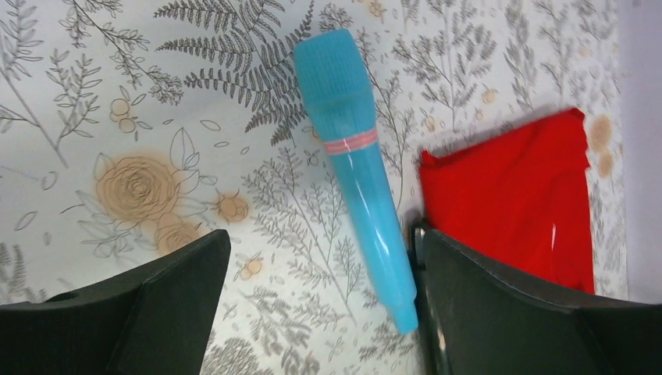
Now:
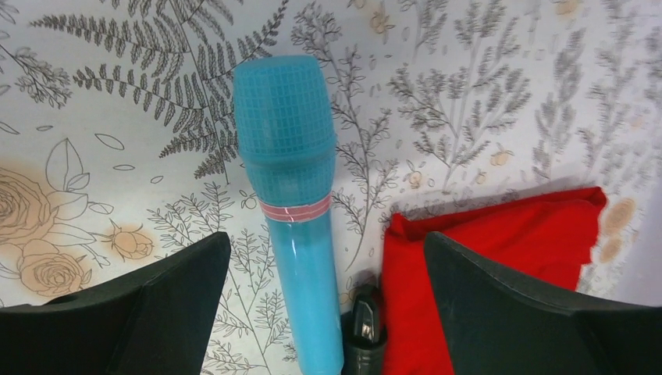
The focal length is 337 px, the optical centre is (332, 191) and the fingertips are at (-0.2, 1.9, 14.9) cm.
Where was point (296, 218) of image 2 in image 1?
[353, 147]
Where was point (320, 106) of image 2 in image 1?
[356, 56]
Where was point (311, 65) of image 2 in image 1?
[343, 31]
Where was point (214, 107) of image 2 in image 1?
[277, 88]
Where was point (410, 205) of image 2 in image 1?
[431, 145]
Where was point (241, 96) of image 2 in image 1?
[301, 61]
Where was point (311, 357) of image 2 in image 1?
[387, 283]
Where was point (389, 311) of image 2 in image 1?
[440, 232]
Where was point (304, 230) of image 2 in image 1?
[362, 156]
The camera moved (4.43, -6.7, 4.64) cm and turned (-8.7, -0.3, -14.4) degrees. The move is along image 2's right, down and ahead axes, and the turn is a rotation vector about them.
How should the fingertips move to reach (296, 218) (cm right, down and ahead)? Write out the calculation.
Match in image 1: (353, 147)
Lens distortion: small
Corrected for the turn = (353, 147) rotated by (8.7, 0.3, 14.4) degrees = (373, 101)
Disparity in y = 101 − 218 = -117 px
Pixels from centre = 101 − 191 = -90 px
Depth = (focal length × move down − pixels from centre × move ahead) ÷ disparity = (337 × (-6.7) − (-90) × 4.64) ÷ (-117) = (-2257.9 − (-417.6)) ÷ (-117) = -1840.3 ÷ (-117) = 15.7 cm
Right of the camera = (x − centre x) × depth ÷ focal length = (296 − 332) × 15.7 ÷ 337 = -1.7 cm
Down from the camera = (y − centre y) × depth ÷ focal length = (218 − 191) × 15.7 ÷ 337 = 1.3 cm
From the fingertips = (right, down, depth) − fingertips = (-1.7, 1.3, 15.7) − (-0.2, 1.9, 14.9) = (-1.5, -0.6, 0.8) cm
Between the fingers? maybe
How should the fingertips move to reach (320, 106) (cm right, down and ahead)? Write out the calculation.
Match in image 1: (356, 56)
Lens distortion: small
Corrected for the turn = (356, 56) rotated by (8.7, 0.3, 14.4) degrees = (402, 4)
Disparity in y = 4 − 106 = -102 px
Pixels from centre = 4 − 191 = -187 px
Depth = (focal length × move down − pixels from centre × move ahead) ÷ disparity = (337 × (-6.7) − (-187) × 4.64) ÷ (-102) = (-2257.9 − (-867.68)) ÷ (-102) = -1390.22 ÷ (-102) = 13.6 cm
Right of the camera = (x − centre x) × depth ÷ focal length = (320 − 332) × 13.6 ÷ 337 = -0.5 cm
Down from the camera = (y − centre y) × depth ÷ focal length = (106 − 191) × 13.6 ÷ 337 = -3.4 cm
From the fingertips = (right, down, depth) − fingertips = (-0.5, -3.4, 13.6) − (-0.2, 1.9, 14.9) = (-0.3, -5.3, -1.3) cm
Between the fingers? no
